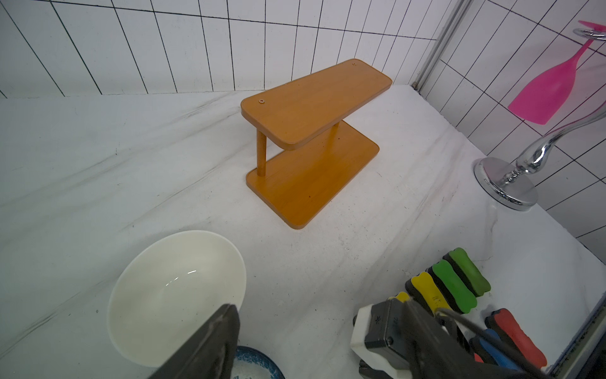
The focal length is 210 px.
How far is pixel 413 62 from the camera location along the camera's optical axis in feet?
2.46

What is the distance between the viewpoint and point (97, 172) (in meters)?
0.33

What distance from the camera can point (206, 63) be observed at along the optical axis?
0.47 metres

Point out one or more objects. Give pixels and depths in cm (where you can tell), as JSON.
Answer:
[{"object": "orange shelf", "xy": [312, 131], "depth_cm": 26.7}, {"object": "white bowl", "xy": [177, 295], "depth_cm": 25.6}, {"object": "chrome wire rack", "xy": [511, 177]}]

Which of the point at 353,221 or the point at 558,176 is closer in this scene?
the point at 353,221

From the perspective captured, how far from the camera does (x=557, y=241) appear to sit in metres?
0.46

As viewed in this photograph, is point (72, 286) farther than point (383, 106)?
No

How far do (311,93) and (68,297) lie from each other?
0.37m

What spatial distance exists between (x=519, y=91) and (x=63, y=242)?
97.8cm

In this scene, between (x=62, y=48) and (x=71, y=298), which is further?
(x=62, y=48)

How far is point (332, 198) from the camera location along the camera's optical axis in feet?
1.29

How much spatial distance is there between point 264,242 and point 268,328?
0.11 metres

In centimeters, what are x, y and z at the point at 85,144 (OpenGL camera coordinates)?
(-37.6, 7.1, -35.0)

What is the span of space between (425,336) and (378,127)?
0.55 m

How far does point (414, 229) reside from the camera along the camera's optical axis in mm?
395

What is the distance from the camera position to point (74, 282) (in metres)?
0.24

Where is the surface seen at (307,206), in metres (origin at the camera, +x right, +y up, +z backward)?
(-0.009, -0.026, -0.365)

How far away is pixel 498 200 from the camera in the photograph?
496 mm
